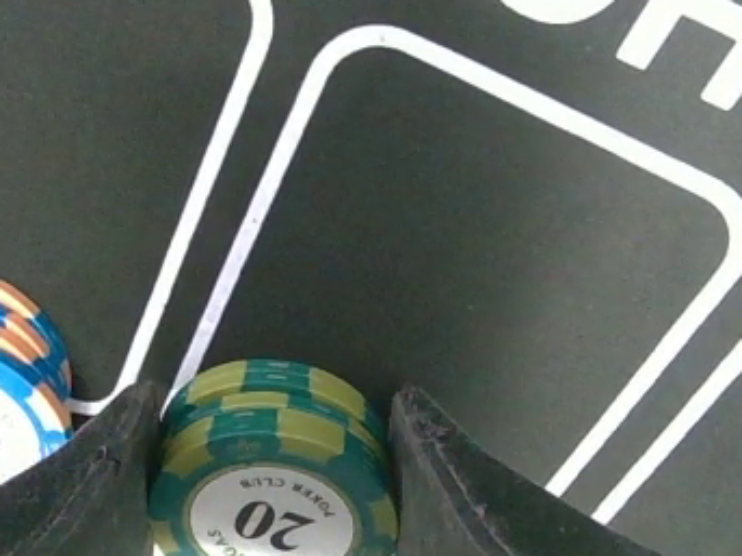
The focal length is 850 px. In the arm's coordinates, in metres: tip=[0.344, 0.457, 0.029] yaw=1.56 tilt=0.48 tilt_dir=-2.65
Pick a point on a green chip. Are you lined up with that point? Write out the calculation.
Green chip: pixel (271, 505)
Where the gripper would land: (276, 404)
Offset right in the picture ~ 0.006 m
Offset up in the picture ~ -0.002 m
Picture right, in the arm's axes = (cos(yaw), sin(yaw)) = (cos(1.56), sin(1.56)) = (0.011, 1.000)
Picture up, in the arm's axes = (-sin(yaw), cos(yaw)) = (-1.000, 0.011)
Move = offset right * picture right + offset up * picture up = 0.006 * (0.011, 1.000) + (-0.002) * (-1.000, 0.011) = (0.002, 0.006) m
Goal = tip + move = (0.344, 0.457) + (0.002, 0.006) = (0.346, 0.463) m
Length of the move = sqrt(0.002**2 + 0.006**2) = 0.006 m
Lined up (within 0.02 m)? 0.006 < 0.02, so yes
